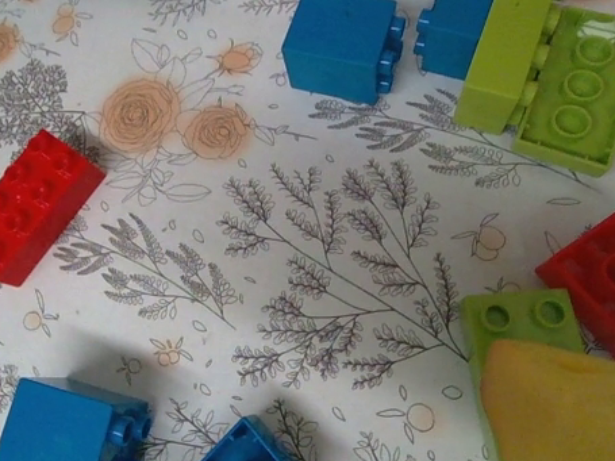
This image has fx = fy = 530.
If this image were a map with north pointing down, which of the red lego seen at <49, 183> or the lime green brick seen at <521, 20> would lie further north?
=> the red lego
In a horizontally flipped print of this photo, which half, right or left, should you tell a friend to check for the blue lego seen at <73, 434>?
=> right
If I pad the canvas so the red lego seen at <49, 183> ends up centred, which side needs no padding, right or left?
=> right
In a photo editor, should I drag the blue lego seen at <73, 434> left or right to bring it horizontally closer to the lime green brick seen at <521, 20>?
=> right
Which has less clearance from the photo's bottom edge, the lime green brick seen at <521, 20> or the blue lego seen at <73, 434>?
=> the blue lego
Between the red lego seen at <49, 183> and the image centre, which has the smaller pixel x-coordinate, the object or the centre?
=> the object
